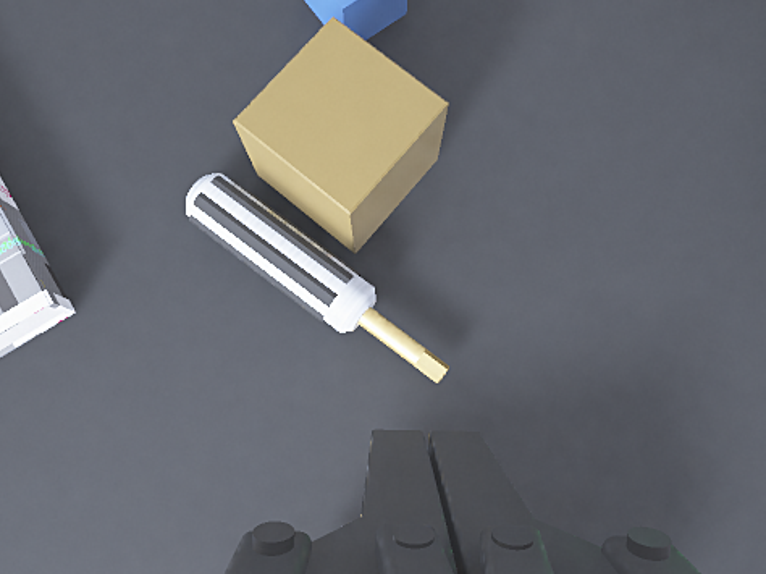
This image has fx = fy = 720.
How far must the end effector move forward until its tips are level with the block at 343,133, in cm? Something like 11.4 cm.
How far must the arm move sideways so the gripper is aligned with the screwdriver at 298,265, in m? 0.031 m left, approximately.
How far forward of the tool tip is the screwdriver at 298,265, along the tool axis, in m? Still 0.127 m.
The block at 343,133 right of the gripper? no
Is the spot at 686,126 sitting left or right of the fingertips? The answer is right.
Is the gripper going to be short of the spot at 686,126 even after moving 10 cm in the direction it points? yes
